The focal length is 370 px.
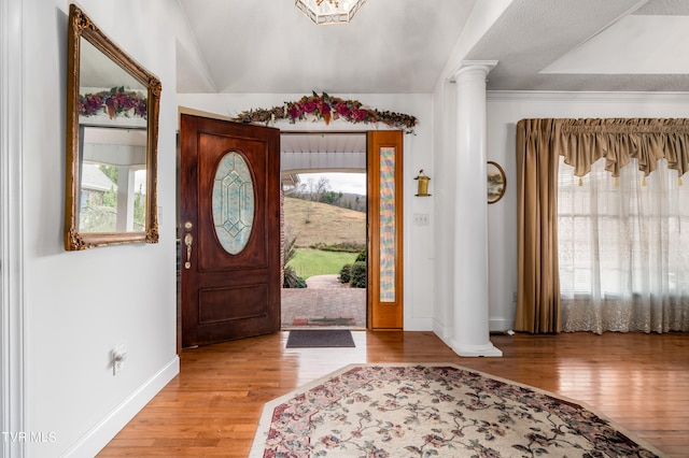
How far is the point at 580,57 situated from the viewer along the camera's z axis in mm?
3648

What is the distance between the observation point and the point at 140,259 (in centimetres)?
238

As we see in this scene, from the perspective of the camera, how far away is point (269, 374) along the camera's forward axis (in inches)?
113

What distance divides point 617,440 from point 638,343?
2.31 m

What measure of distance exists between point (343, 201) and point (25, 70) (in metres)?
6.90

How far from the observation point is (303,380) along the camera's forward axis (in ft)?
9.09

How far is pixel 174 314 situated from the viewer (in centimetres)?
295

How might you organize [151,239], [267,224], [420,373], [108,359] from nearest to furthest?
[108,359] → [151,239] → [420,373] → [267,224]

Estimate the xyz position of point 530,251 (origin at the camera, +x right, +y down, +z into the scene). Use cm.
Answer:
(200, 24, 404)

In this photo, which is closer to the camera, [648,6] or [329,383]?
[329,383]

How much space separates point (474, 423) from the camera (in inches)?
83.6

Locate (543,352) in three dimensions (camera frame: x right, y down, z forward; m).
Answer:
(1.83, 1.13, 3.44)

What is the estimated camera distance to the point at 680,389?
2658mm

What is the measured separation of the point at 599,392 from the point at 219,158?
3.72 metres

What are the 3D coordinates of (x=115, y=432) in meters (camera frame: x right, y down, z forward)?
(-1.24, 1.10, 2.02)

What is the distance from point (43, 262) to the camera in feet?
5.01

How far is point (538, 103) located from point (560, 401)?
319 cm

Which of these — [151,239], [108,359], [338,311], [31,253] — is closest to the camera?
[31,253]

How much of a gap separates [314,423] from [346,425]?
178 millimetres

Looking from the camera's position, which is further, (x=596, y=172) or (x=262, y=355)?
(x=596, y=172)

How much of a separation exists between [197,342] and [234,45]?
2.84m

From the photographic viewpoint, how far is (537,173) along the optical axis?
4.07 meters

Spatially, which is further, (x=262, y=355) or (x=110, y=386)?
(x=262, y=355)
